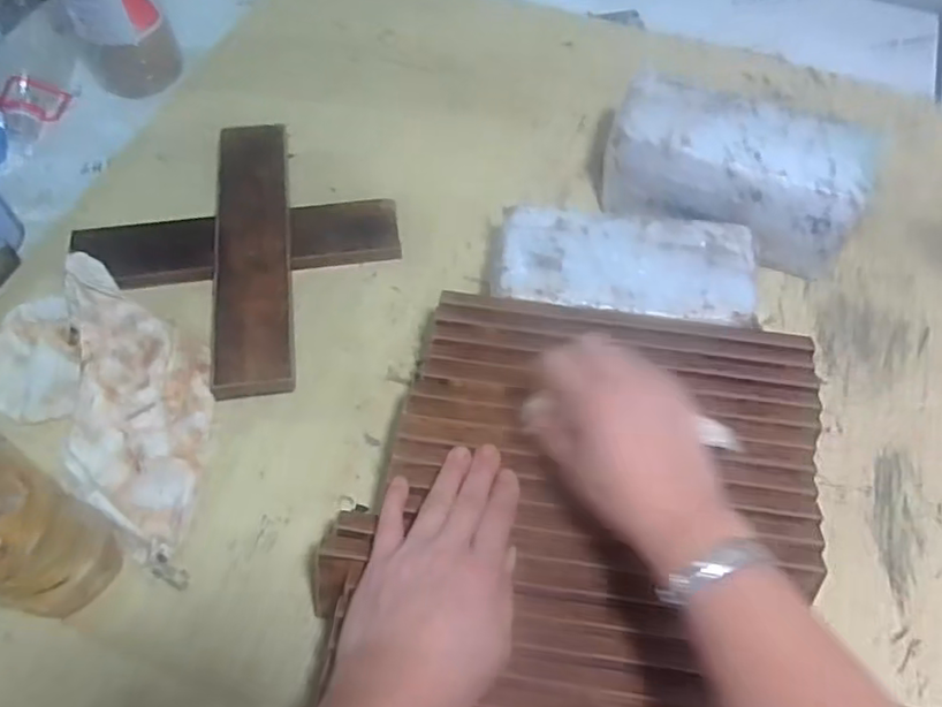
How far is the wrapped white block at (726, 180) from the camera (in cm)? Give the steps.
Opposite edges: (608, 137), (864, 209)
Physical size ≈ 23.6 cm
Size in pixels = √((864 - 608)² + (209 - 137)²) = 266 px
Focal length ≈ 710 px
Depth = focal length × physical size / size in pixels = 710 × 23.6 / 266 = 63.0 cm
